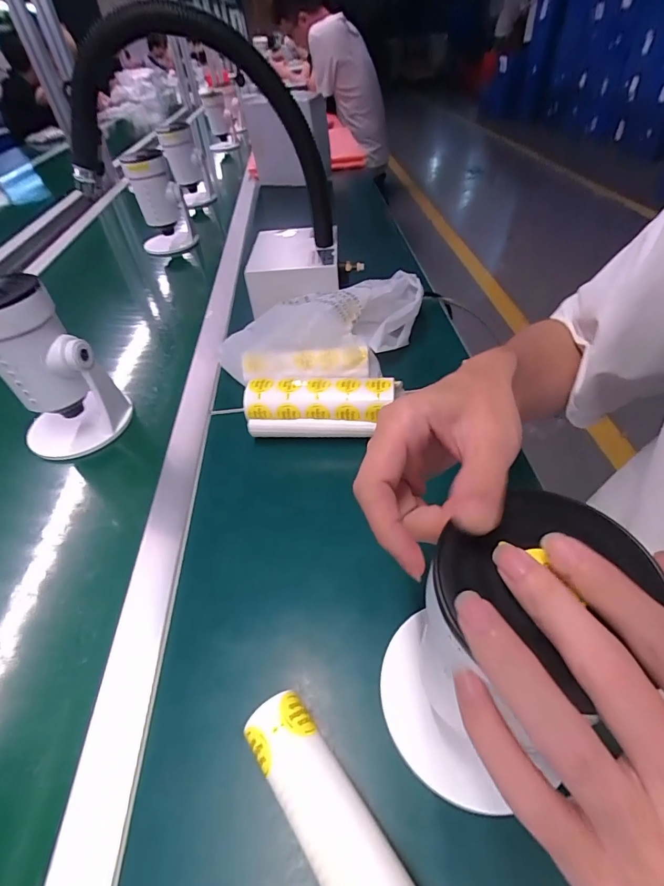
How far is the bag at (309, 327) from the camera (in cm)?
56.9
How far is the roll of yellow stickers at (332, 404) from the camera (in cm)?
47.3
